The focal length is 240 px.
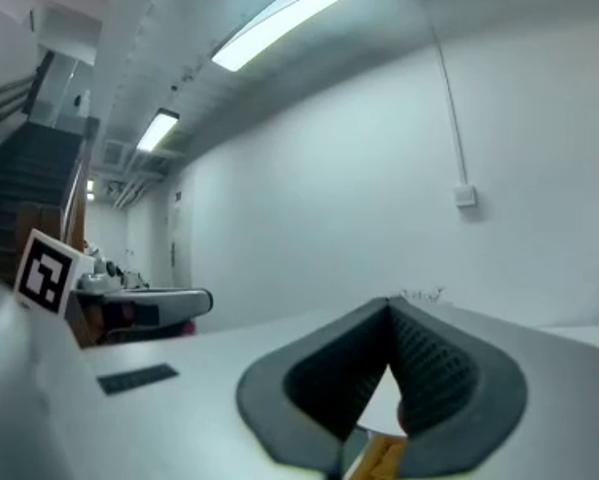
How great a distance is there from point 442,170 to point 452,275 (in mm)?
485

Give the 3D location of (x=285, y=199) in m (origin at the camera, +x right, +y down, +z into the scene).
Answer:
(-0.108, -0.284, 1.745)

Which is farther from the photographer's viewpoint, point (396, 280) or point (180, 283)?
point (180, 283)

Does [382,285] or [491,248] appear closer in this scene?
[491,248]

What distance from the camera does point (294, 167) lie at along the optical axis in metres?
1.667

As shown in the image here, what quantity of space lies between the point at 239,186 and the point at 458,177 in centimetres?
190.0

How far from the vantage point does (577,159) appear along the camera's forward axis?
1.508ft

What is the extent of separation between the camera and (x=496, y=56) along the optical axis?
0.616m

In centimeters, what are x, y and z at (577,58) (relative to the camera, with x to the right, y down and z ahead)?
(110.6, -71.0, 33.6)

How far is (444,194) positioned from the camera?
909mm

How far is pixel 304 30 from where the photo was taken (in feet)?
4.461

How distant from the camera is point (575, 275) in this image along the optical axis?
1.731 feet

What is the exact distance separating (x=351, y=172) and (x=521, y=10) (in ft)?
4.301

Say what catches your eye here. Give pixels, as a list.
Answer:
- drawer [377, 466]

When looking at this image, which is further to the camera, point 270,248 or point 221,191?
point 221,191

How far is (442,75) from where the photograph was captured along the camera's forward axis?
0.836m

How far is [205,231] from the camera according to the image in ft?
9.368

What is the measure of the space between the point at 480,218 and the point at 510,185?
0.635 ft
